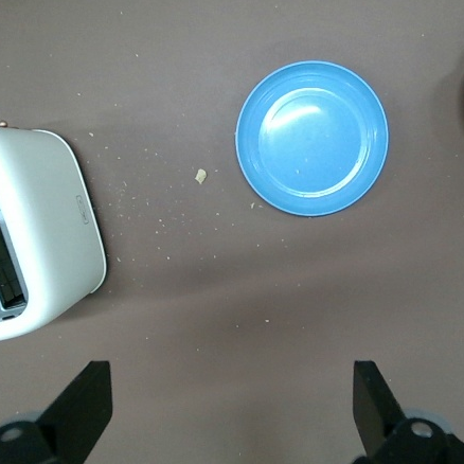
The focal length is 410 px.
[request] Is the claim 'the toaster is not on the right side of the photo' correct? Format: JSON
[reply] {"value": "yes"}
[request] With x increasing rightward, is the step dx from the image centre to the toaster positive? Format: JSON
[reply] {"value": "no"}
